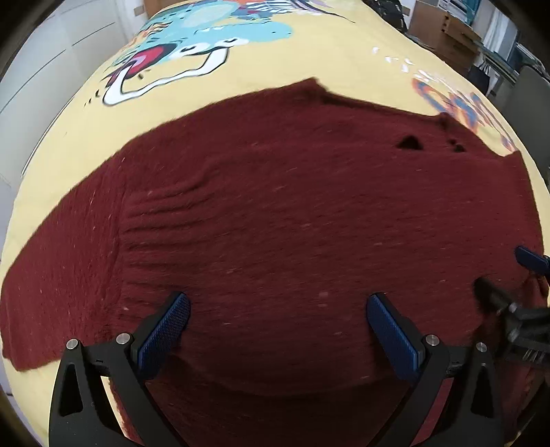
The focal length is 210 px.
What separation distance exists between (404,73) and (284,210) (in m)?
0.512

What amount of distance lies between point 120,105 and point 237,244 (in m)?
0.405

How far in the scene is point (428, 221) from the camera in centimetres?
12.6

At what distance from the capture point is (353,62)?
0.313 m

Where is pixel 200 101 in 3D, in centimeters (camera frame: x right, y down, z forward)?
(-10.8, -18.7, 24.7)

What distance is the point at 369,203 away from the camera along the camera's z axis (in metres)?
0.130

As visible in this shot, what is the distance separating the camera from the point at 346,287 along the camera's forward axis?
0.111 metres

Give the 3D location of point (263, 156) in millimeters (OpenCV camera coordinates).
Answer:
(-9, -53, 140)

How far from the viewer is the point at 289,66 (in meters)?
0.286

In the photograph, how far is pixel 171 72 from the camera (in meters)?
0.301

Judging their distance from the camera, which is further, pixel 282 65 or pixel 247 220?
pixel 282 65

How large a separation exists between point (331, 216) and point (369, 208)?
0.028 meters

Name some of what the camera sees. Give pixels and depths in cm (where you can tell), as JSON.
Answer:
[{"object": "sleeve", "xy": [62, 275]}, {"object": "dark red knitted sweater", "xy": [292, 213], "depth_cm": 12.8}, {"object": "yellow printed sheet", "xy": [261, 65], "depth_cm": 28.9}]

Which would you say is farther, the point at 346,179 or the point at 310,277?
the point at 346,179

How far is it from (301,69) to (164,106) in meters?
0.234

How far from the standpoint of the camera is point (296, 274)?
115mm

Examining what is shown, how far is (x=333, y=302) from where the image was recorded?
10.7 cm
